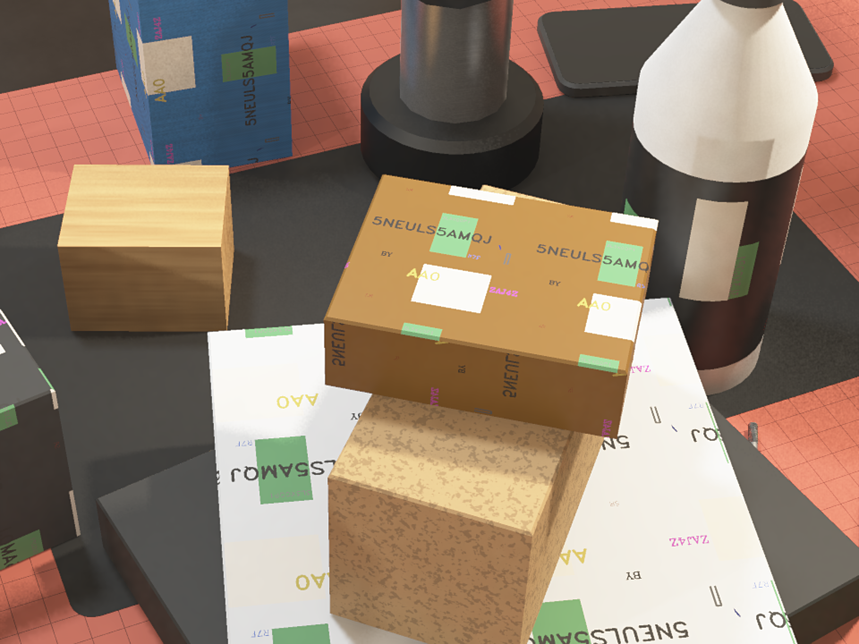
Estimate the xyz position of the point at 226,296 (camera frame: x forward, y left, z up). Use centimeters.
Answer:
(68.9, 8.4, 1.1)

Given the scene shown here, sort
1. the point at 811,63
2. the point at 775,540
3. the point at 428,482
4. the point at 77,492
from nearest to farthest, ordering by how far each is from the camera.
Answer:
the point at 428,482
the point at 775,540
the point at 77,492
the point at 811,63

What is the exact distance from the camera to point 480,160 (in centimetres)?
73.7

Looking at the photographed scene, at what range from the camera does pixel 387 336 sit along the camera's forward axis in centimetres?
47.7

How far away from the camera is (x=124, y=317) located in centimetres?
68.3

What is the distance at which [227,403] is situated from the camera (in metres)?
0.581

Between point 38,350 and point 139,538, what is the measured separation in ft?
0.449

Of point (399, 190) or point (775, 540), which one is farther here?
point (775, 540)

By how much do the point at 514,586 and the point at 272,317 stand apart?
252 millimetres

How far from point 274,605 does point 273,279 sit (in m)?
0.224

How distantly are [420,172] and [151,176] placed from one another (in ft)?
0.406

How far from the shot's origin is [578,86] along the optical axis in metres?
0.814

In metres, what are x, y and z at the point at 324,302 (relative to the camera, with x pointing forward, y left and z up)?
(0.705, 0.045, 0.008)

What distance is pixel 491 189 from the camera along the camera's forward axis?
1.867 feet

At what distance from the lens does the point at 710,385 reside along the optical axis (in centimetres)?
66.8

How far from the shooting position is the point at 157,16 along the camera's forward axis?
0.703 metres

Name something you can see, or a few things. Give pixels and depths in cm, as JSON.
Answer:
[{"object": "box", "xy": [491, 305], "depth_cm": 48.4}]

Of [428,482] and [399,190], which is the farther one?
[399,190]
